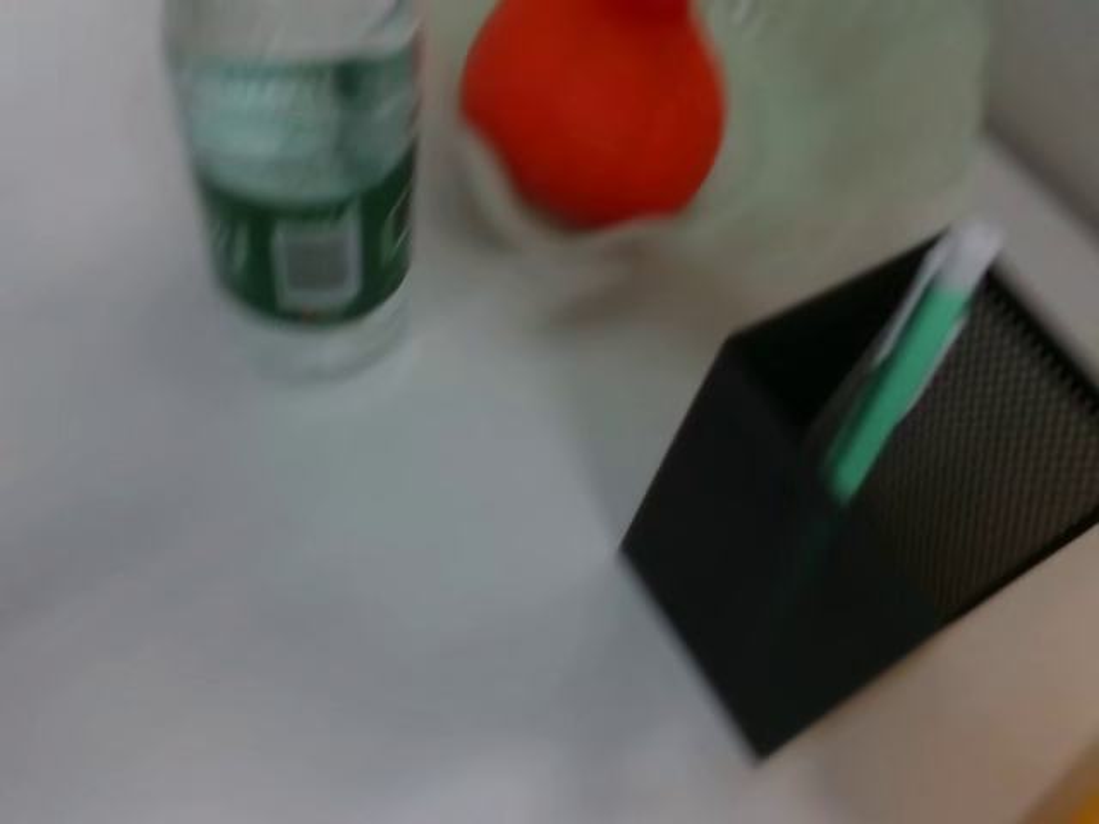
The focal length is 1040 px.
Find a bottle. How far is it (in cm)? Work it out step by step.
Location: (311, 191)
Endpoints: (196, 189), (414, 189)
Size in pixels = 414 - 196 = 218 px
Real size ≈ 5.5 cm
Distance from the camera = focal length · real size / size in pixels = 1040 · 5.5 / 218 = 26.2 cm
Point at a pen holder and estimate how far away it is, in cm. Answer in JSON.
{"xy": [859, 569], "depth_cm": 20.5}
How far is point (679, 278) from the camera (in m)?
0.363
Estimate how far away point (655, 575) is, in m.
0.290
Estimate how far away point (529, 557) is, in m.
0.305
